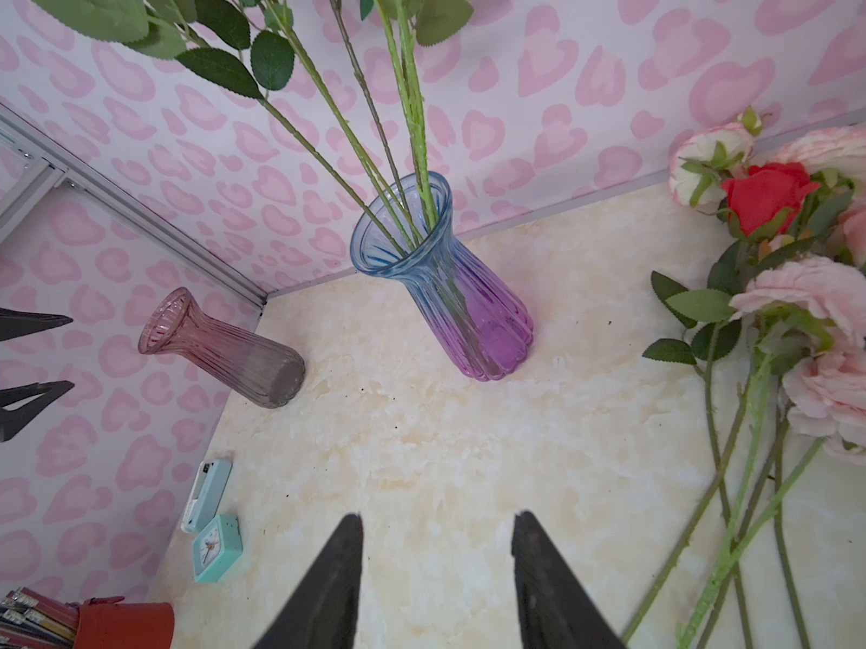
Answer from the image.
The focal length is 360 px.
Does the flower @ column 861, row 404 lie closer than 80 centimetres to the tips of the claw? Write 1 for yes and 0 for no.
1
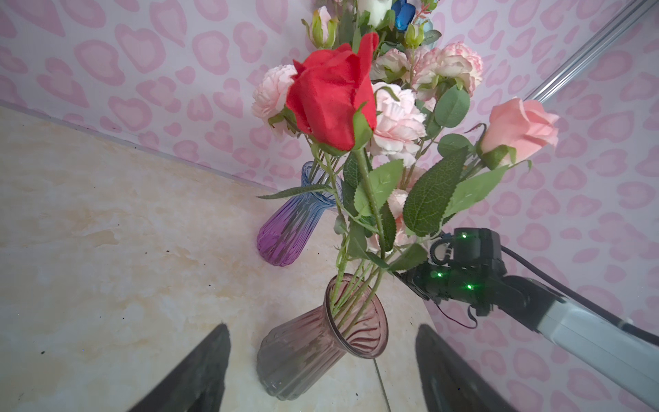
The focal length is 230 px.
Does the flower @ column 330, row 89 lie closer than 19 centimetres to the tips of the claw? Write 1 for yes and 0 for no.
1
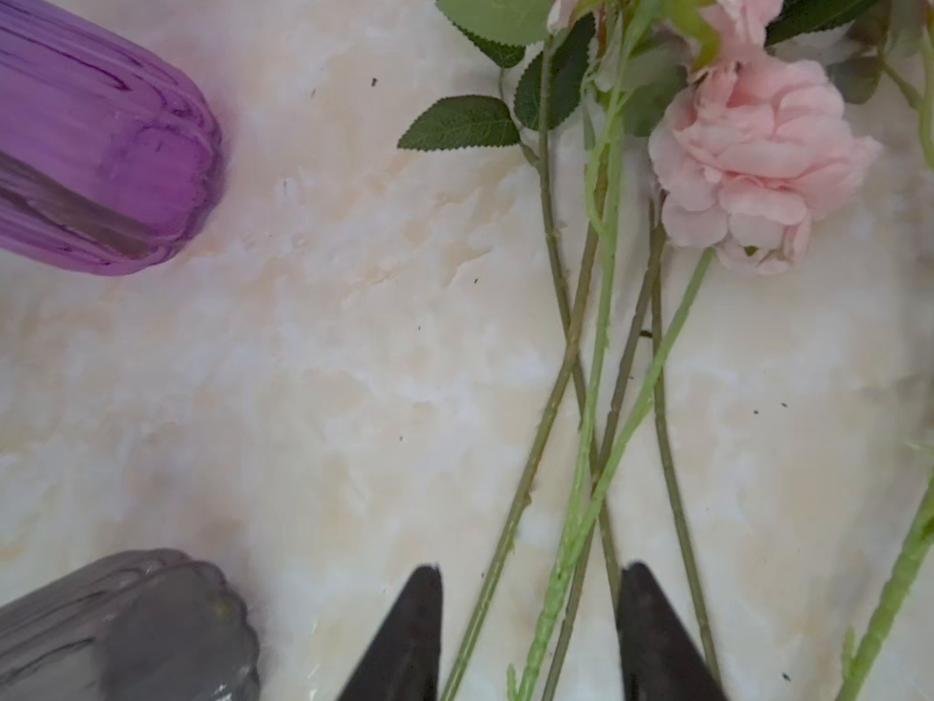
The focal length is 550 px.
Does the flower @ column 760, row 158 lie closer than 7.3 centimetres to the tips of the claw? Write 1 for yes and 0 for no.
0
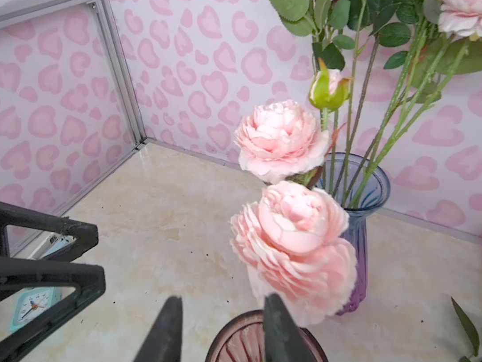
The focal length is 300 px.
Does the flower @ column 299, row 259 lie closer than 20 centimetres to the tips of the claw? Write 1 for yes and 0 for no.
1
